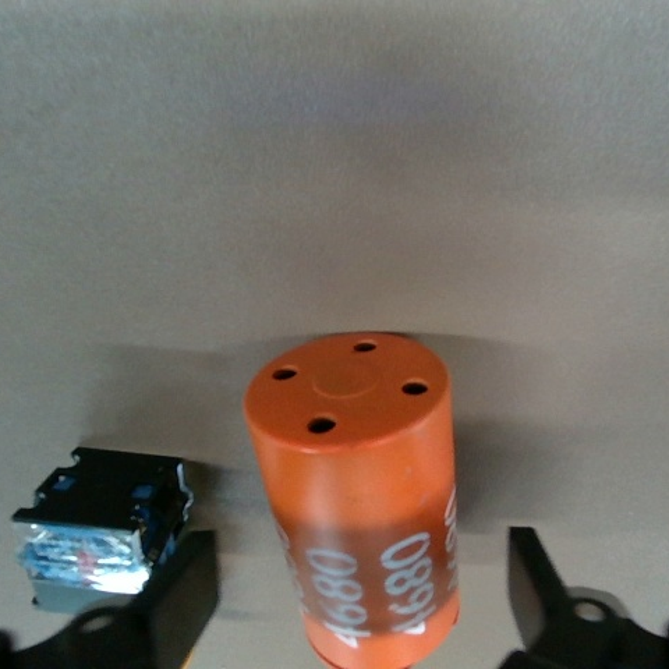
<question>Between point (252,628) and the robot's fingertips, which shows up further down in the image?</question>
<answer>point (252,628)</answer>
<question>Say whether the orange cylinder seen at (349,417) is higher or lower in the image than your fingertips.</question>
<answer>higher</answer>
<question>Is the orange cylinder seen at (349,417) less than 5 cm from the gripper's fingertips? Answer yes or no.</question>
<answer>no</answer>
